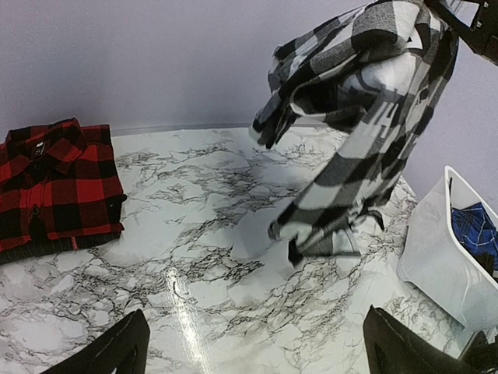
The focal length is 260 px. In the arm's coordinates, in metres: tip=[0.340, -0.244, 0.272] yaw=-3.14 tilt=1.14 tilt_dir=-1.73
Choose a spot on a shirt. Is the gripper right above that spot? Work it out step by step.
Shirt: pixel (61, 190)
Spot straight below the gripper: (191, 357)
Error right in the image: about -0.211 m
Error up in the image: about 0.169 m
Image right, in the arm's axes = (cos(yaw), sin(yaw)) = (cos(-3.14), sin(-3.14)) = (-1.000, -0.002)
Image up, in the arm's axes = (-sin(yaw), cos(yaw)) = (0.002, -1.000)
Move = error right * image right + error up * image up = -0.211 * (-1.000, -0.002) + 0.169 * (0.002, -1.000) = (0.211, -0.169) m
Goal = tip + move = (0.340, -0.244) + (0.211, -0.169) = (0.551, -0.413) m
Distance to move = sqrt(0.211^2 + (-0.169)^2) = 0.270 m
Lined up (within 0.02 m)? 0.270 >= 0.02, so no
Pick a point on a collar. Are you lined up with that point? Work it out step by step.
Collar: pixel (61, 140)
Spot straight below the gripper: (191, 357)
Error right in the image: about -0.249 m
Error up in the image: about 0.247 m
Image right, in the arm's axes = (cos(yaw), sin(yaw)) = (cos(-3.14), sin(-3.14)) = (-1.000, -0.002)
Image up, in the arm's axes = (-sin(yaw), cos(yaw)) = (0.002, -1.000)
Move = error right * image right + error up * image up = -0.249 * (-1.000, -0.002) + 0.247 * (0.002, -1.000) = (0.249, -0.247) m
Goal = tip + move = (0.340, -0.244) + (0.249, -0.247) = (0.589, -0.491) m
Distance to move = sqrt(0.249^2 + (-0.247)^2) = 0.351 m
Lined up (within 0.02 m)? 0.351 >= 0.02, so no
